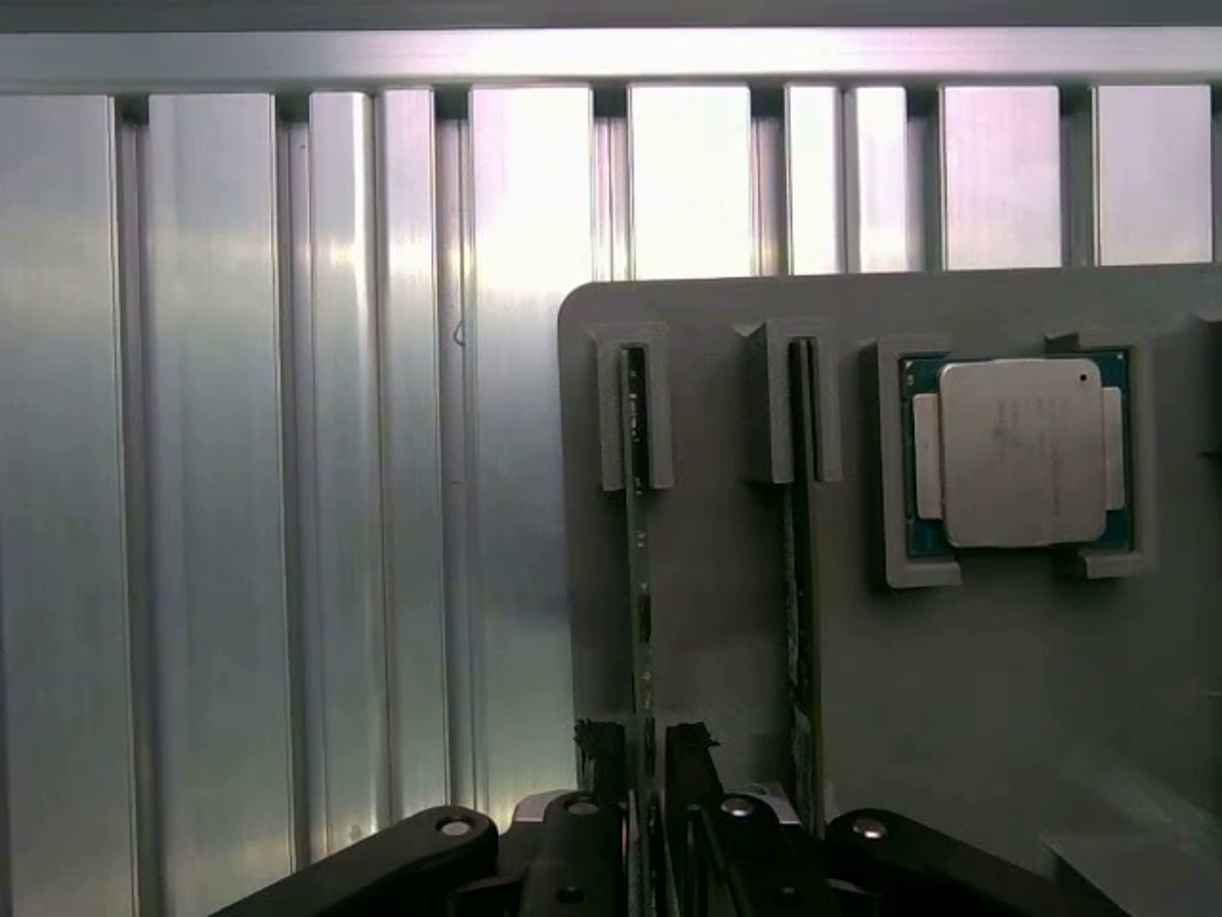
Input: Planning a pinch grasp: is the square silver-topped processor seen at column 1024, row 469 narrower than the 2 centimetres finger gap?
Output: nope
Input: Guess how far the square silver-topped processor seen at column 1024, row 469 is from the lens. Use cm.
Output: roughly 17.0 centimetres
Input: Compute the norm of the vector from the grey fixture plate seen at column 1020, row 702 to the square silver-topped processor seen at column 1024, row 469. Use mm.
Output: roughly 60 millimetres
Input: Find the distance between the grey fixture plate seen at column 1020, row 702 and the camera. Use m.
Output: roughly 0.184 metres
